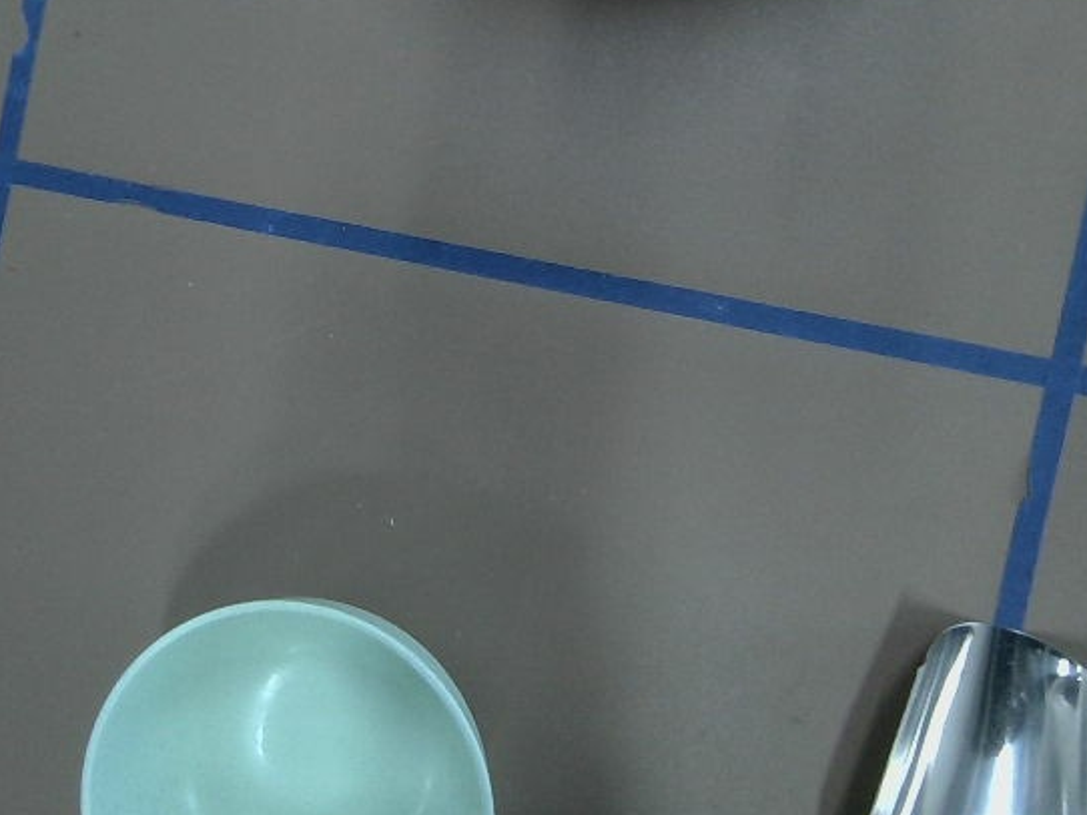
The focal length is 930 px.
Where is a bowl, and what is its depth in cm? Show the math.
Location: (293, 717)
Edges: (99, 718), (472, 718)
Size in pixels = 472 − 99 = 373 px
Actual size ≈ 12.6 cm
Distance from the camera = focal length × actual size ÷ size in pixels = 930 × 12.6 ÷ 373 = 31.4 cm
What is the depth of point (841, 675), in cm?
32.7
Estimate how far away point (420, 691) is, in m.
0.339
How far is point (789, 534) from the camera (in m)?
0.329
